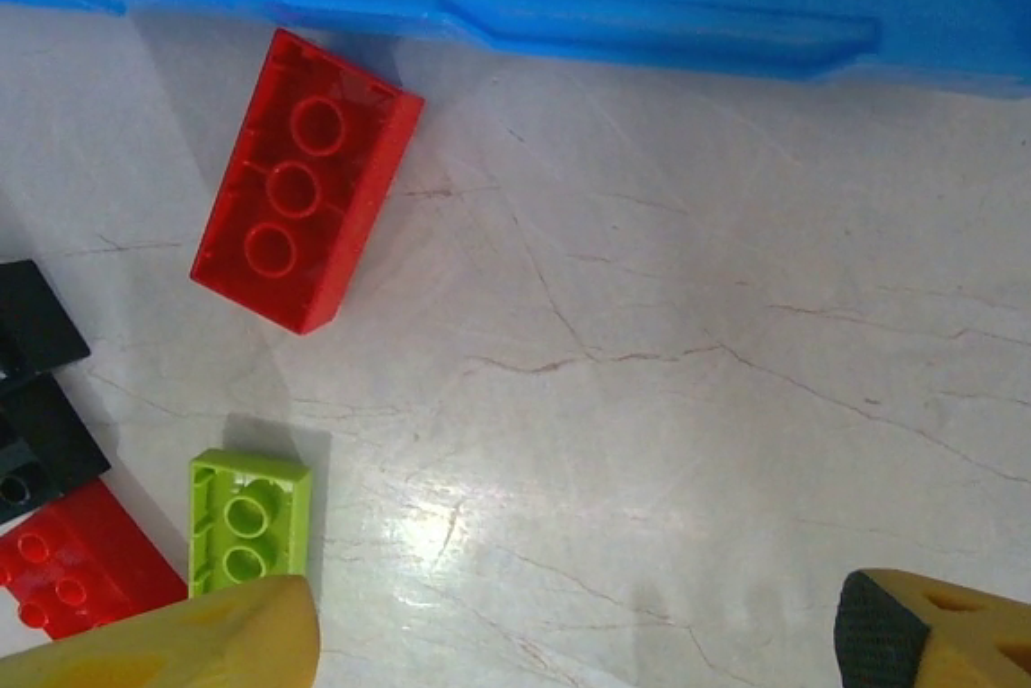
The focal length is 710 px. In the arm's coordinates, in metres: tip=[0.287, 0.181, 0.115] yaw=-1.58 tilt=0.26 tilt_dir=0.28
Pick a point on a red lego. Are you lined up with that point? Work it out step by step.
Red lego: at (308, 178)
Where the gripper would land: (603, 395)
Offset right in the picture ≈ -0.070 m
Offset up in the picture ≈ 0.058 m
Picture right, in the arm's axes = (cos(yaw), sin(yaw)) = (cos(-1.58), sin(-1.58)) = (-0.009, -1.000)
Picture up, in the arm's axes = (-sin(yaw), cos(yaw)) = (1.000, -0.009)
Move = offset right * picture right + offset up * picture up = -0.070 * (-0.009, -1.000) + 0.058 * (1.000, -0.009) = (0.059, 0.069) m
Goal = tip + move = (0.287, 0.181) + (0.059, 0.069) = (0.346, 0.250) m
Length of the move = sqrt(0.059^2 + 0.069^2) = 0.091 m
Lined up (within 0.02 m)? 0.091 >= 0.02, so no
